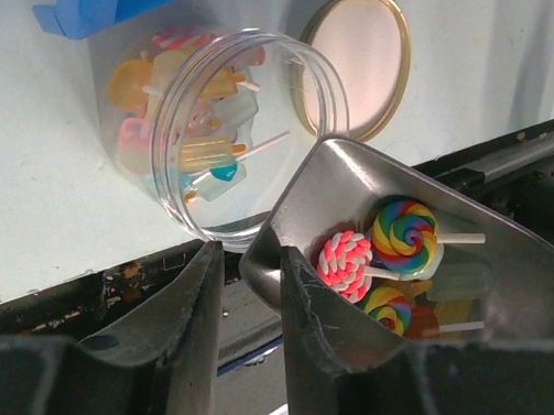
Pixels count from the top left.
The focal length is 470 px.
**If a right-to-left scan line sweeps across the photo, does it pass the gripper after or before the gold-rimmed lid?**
after

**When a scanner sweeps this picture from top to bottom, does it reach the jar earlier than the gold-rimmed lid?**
no

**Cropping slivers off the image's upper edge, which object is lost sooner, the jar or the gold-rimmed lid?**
the gold-rimmed lid

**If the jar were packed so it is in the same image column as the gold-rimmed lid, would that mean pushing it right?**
yes

